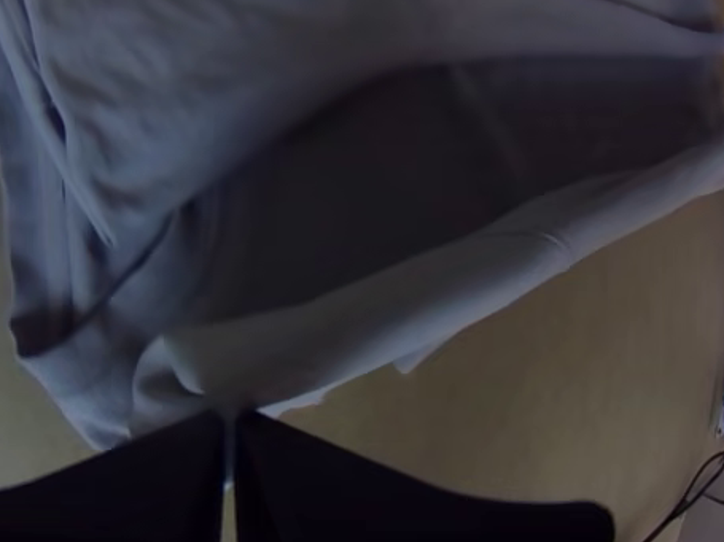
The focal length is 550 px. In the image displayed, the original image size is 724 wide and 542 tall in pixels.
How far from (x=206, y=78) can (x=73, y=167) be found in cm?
6.1

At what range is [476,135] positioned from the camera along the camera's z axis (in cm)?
27.6

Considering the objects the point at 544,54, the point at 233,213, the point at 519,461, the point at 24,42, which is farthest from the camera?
the point at 519,461

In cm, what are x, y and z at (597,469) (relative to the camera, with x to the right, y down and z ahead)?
(20.1, 15.7, 40.2)

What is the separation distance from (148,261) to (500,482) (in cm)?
26.4

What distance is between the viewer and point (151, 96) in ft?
0.606

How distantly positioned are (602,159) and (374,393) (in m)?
0.205

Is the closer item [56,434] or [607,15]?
[56,434]

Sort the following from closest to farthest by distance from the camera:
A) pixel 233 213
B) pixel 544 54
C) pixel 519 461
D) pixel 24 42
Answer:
pixel 24 42 < pixel 233 213 < pixel 544 54 < pixel 519 461

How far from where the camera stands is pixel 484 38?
0.903 ft

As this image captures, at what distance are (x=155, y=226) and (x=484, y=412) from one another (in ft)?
0.718

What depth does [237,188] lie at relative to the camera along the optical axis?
222 millimetres

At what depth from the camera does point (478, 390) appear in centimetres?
31.2

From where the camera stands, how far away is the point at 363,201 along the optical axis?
0.243m

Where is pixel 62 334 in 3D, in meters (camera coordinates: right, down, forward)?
(-0.113, 0.025, 0.188)

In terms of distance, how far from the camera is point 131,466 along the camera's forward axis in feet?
0.210

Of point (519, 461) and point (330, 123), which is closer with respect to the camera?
point (330, 123)

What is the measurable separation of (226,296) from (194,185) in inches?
1.81

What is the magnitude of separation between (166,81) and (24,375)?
131 millimetres

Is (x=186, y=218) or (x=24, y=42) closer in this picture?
(x=24, y=42)

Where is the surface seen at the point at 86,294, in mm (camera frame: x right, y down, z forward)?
(-105, 9, 192)

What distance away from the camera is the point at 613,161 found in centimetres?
32.9

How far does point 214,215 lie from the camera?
0.216 m
